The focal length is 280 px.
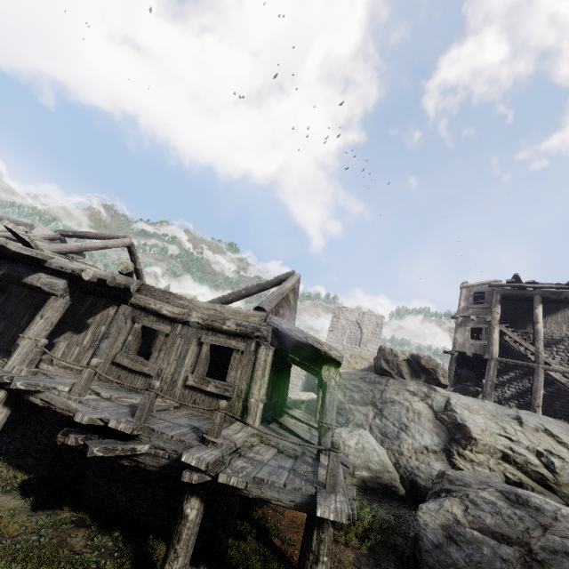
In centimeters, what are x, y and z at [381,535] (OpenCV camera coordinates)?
(301, 777, 880)

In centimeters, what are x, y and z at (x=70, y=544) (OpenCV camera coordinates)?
(-426, 518, 567)

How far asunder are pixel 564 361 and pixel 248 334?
73.1ft

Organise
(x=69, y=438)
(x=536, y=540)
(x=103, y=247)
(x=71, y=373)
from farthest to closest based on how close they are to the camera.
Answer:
(x=103, y=247) → (x=71, y=373) → (x=536, y=540) → (x=69, y=438)

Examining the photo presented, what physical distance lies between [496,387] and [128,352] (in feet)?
76.4

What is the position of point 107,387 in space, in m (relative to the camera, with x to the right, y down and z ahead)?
(-4.68, 2.71, 7.51)

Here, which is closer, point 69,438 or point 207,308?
point 69,438

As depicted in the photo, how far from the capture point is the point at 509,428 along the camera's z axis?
44.9 ft

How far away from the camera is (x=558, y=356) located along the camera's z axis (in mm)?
18875

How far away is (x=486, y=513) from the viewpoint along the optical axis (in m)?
7.17

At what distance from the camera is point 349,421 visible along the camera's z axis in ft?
55.5

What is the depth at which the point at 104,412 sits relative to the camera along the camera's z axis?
17.5ft

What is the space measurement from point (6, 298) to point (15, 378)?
5680mm

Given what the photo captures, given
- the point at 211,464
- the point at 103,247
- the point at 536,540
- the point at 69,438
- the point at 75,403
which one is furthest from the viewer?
the point at 103,247

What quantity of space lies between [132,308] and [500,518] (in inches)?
448

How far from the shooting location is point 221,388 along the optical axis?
25.0ft

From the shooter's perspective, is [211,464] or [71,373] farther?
[71,373]

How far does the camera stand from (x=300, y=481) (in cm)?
500

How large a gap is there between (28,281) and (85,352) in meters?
2.60

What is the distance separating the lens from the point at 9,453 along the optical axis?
7504mm

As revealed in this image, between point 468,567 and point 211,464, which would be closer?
point 211,464

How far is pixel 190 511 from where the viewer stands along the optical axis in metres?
4.81

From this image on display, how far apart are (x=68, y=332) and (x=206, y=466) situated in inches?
282
